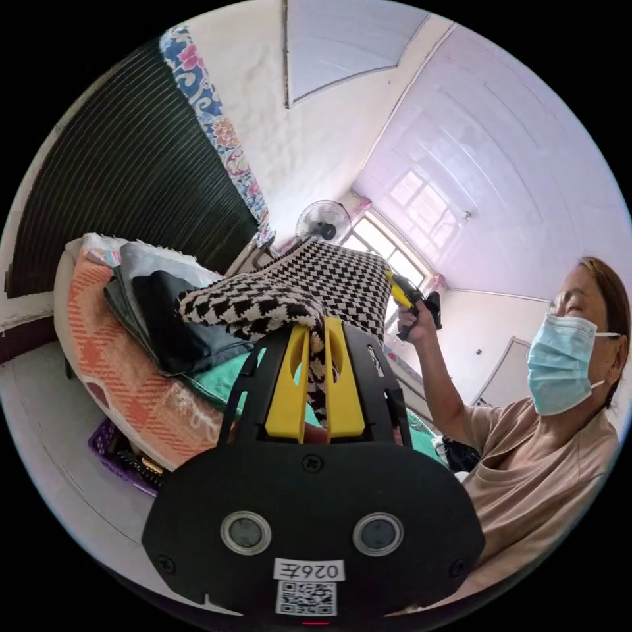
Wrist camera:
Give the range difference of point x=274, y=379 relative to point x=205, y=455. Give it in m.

0.036 meters

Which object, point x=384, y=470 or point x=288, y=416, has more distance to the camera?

point x=288, y=416

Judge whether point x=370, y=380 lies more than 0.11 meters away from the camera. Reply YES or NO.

NO

